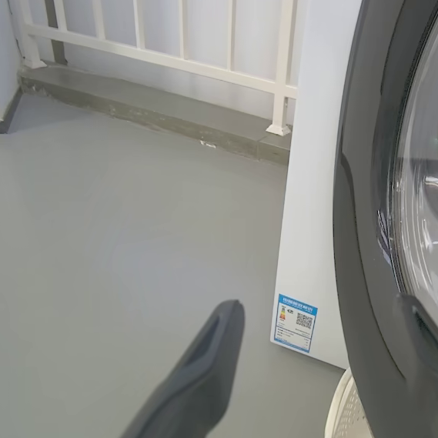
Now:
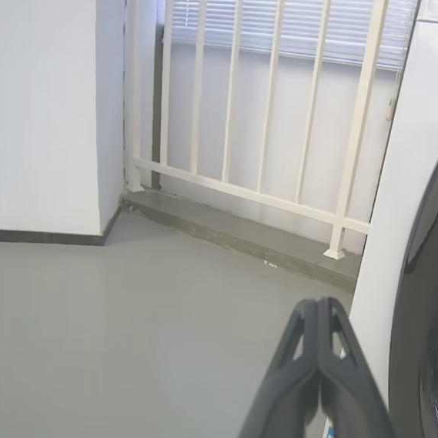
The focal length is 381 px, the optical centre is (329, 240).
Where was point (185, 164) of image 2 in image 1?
[89, 28]
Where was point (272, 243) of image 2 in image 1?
[206, 120]
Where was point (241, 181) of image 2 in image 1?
[160, 46]
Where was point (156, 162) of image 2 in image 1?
[54, 27]
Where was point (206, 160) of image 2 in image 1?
[115, 21]
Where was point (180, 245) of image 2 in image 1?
[100, 128]
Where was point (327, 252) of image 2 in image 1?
[270, 128]
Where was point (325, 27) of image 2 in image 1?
out of view
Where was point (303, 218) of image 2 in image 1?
[239, 89]
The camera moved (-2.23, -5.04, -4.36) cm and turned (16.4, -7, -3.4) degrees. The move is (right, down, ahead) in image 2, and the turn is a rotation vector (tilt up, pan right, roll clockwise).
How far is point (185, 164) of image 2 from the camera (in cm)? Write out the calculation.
Match in image 1: (89, 28)
Lens distortion: too large to triangulate
Estimated depth ≈ 146.3 cm
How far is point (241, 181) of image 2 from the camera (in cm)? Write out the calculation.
Match in image 1: (160, 46)
Lens distortion: too large to triangulate
Estimated depth ≈ 140.8 cm
